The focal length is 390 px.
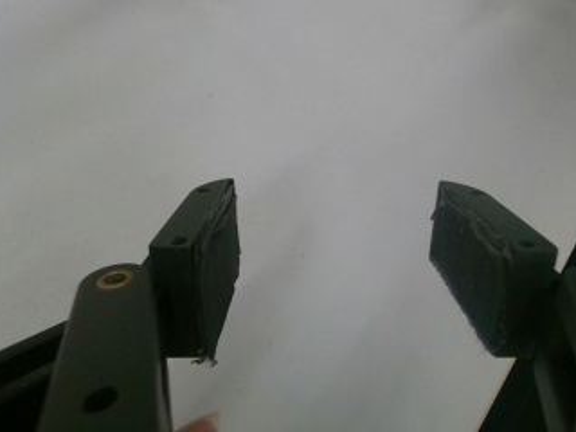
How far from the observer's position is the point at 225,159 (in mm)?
175

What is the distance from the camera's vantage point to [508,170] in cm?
20.1

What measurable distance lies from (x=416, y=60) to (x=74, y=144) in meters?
0.18

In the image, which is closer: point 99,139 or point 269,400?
point 269,400

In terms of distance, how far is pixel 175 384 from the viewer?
0.14 meters

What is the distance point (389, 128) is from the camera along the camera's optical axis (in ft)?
0.64

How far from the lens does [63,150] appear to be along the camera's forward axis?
6.47 inches

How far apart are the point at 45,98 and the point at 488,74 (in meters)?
0.23

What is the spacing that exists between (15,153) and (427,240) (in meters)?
0.18

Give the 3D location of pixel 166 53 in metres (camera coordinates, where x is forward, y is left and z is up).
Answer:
(0.188, 0.057, 0.077)

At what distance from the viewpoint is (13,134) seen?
0.535 feet

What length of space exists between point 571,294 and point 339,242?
10.8 centimetres

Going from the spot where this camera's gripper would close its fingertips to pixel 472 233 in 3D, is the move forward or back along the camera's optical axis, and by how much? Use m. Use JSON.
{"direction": "back", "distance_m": 0.018}

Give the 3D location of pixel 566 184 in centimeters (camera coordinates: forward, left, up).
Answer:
(20.5, -15.3, 1.7)

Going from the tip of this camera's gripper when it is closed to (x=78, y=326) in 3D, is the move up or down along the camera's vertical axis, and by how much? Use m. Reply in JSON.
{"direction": "down", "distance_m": 0.022}

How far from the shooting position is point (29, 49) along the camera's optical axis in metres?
0.18

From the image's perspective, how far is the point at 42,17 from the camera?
0.600ft

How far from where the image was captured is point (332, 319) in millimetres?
159

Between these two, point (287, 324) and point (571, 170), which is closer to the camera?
point (287, 324)

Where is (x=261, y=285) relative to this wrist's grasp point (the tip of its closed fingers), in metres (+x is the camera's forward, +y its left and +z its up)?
(0.052, 0.022, -0.033)

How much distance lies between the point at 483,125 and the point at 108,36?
0.19 meters

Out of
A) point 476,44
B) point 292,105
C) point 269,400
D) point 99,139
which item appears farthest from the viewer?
point 476,44

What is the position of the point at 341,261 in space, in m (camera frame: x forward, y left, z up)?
(0.168, -0.023, -0.020)

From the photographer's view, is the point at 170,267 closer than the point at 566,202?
Yes

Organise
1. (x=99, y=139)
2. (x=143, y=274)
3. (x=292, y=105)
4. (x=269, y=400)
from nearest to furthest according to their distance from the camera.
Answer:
(x=143, y=274) → (x=269, y=400) → (x=99, y=139) → (x=292, y=105)

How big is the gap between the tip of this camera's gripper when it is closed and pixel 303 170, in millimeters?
75

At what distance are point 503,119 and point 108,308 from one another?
220mm
